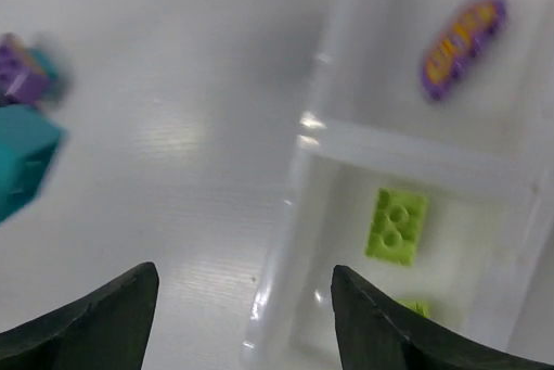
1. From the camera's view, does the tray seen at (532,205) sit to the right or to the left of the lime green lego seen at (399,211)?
right
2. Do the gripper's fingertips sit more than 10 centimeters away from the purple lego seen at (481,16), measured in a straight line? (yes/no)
yes
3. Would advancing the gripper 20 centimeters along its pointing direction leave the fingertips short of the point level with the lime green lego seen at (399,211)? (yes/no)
no
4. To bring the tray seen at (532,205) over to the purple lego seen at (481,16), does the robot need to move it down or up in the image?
up
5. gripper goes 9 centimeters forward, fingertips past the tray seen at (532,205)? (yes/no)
yes
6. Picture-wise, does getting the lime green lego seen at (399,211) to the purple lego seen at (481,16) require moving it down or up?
up
